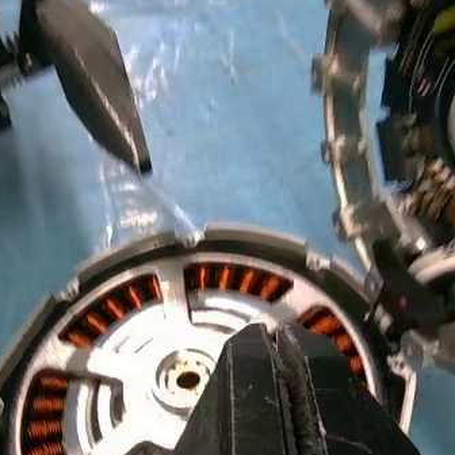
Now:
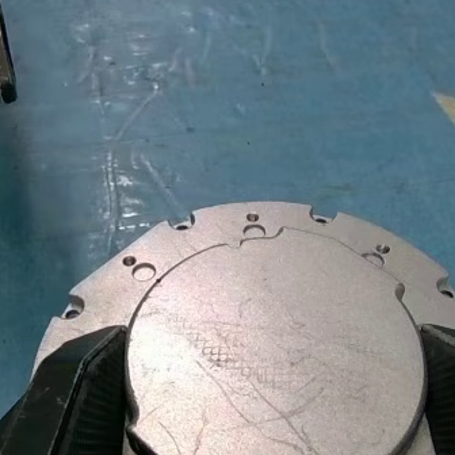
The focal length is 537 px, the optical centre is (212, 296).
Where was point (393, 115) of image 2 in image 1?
hidden
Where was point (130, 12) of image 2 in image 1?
hidden
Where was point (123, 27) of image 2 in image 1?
hidden
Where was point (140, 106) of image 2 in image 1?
hidden
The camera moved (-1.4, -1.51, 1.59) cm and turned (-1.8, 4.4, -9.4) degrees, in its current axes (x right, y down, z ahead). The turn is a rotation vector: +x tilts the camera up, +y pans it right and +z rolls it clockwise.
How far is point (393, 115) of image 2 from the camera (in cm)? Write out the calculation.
Match in image 1: hidden, so can't triangulate
Depth ~ 21.1 cm
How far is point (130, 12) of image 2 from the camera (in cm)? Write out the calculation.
Match in image 1: hidden, so can't triangulate
Depth ~ 25.2 cm
